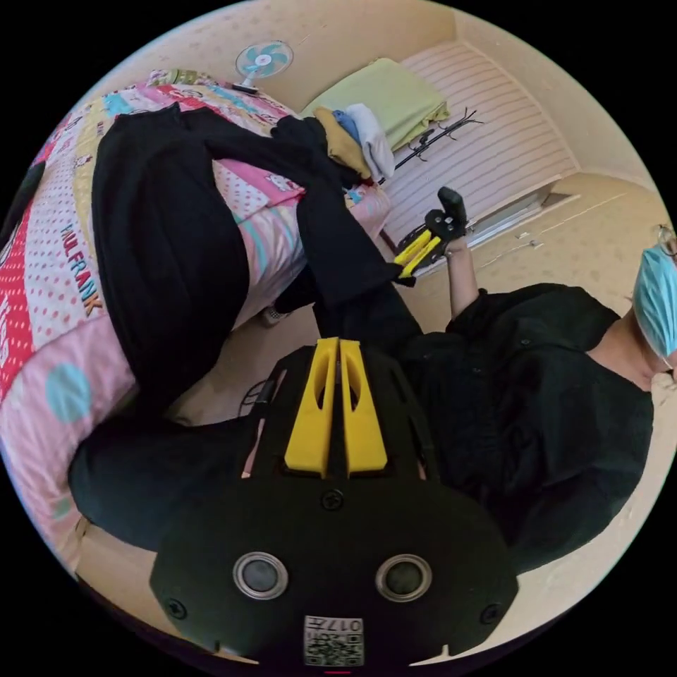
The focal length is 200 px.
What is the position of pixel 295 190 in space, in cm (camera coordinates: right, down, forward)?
(-13.3, -44.5, 46.0)

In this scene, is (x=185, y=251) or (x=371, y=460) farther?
(x=185, y=251)

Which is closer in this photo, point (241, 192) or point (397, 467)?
point (397, 467)

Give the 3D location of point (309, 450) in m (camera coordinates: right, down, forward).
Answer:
(-0.012, 0.037, 0.064)

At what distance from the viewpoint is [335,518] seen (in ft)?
0.136

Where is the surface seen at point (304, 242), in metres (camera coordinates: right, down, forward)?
(-0.094, -0.256, 0.452)

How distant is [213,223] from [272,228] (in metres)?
0.158

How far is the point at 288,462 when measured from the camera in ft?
0.198

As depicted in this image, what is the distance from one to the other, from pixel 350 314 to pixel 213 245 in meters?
0.387

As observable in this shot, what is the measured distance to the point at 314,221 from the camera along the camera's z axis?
439mm

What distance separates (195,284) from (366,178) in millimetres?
906

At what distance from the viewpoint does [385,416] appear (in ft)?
0.250

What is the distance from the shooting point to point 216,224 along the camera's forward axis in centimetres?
26.9

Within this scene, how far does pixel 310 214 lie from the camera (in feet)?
1.450

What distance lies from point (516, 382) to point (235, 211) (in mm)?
606

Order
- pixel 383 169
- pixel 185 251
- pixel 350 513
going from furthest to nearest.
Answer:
pixel 383 169 > pixel 185 251 > pixel 350 513

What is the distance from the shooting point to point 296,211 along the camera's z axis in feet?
1.476

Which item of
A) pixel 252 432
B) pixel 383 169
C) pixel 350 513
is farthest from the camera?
pixel 383 169

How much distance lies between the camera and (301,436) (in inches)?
2.70

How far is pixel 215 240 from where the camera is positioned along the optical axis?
27.1cm

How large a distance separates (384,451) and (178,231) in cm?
38.7

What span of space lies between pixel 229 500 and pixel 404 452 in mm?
60

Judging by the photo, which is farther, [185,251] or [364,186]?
[364,186]
